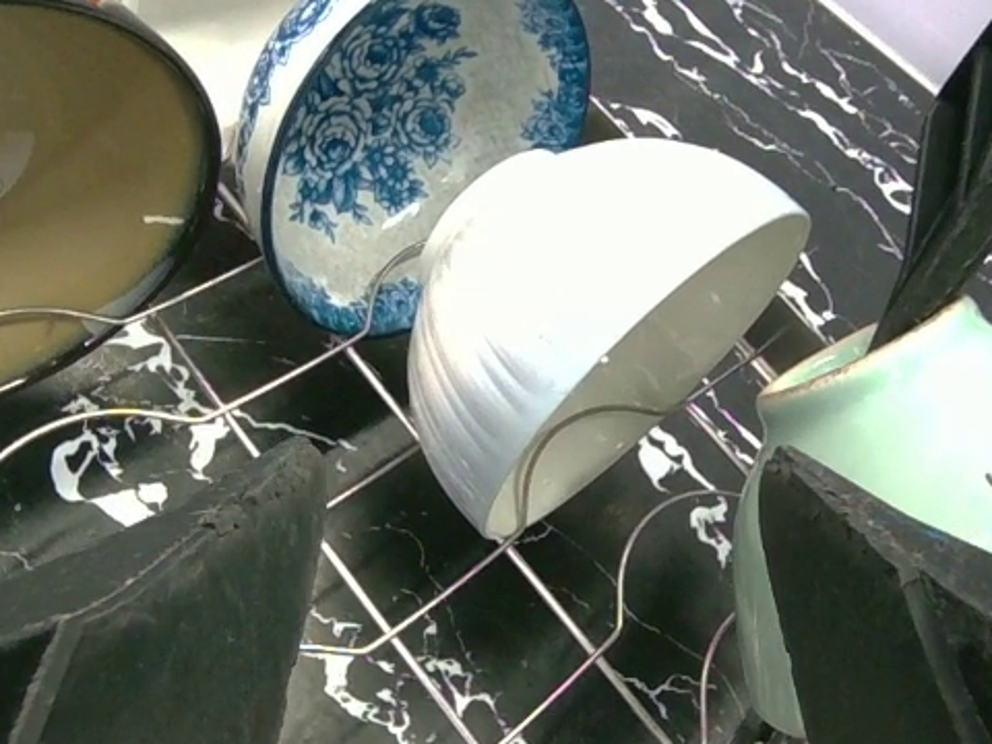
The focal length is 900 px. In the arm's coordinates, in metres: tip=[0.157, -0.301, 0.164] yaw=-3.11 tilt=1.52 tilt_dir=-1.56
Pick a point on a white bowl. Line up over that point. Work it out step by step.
White bowl: pixel (610, 253)
Where the gripper would land: (365, 701)
Offset right in the picture ≈ 0.019 m
Offset up in the picture ≈ 0.062 m
Picture right, in the arm's axes = (cos(yaw), sin(yaw)) = (cos(-3.11), sin(-3.11)) = (-1.000, -0.032)
Picture up, in the arm's axes = (-sin(yaw), cos(yaw)) = (0.032, -1.000)
Move = offset right · picture right + offset up · picture up = 0.019 · (-1.000, -0.032) + 0.062 · (0.032, -1.000) = (-0.017, -0.063) m
Target = tip + move = (0.157, -0.301) + (-0.017, -0.063) = (0.140, -0.364) m
Length of the move = √((-0.017)² + (-0.063)²) = 0.065 m
Already lined up (within 0.02 m)? 0.065 ≥ 0.02, so no
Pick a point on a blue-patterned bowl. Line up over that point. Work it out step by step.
Blue-patterned bowl: pixel (420, 73)
Where the gripper would land: (365, 701)
Offset right in the picture ≈ -0.021 m (measured in the arm's xy plane; from this camera angle, the point appears right of the landing spot)
Offset up in the picture ≈ 0.176 m
Picture right, in the arm's axes = (cos(yaw), sin(yaw)) = (cos(-3.11), sin(-3.11)) = (-1.000, -0.032)
Picture up, in the arm's axes = (-sin(yaw), cos(yaw)) = (0.032, -1.000)
Move = offset right · picture right + offset up · picture up = -0.021 · (-1.000, -0.032) + 0.176 · (0.032, -1.000) = (0.027, -0.175) m
Target = tip + move = (0.157, -0.301) + (0.027, -0.175) = (0.184, -0.476) m
Length of the move = √(0.027² + (-0.175)²) = 0.177 m
Already lined up (within 0.02 m)? 0.177 ≥ 0.02, so no
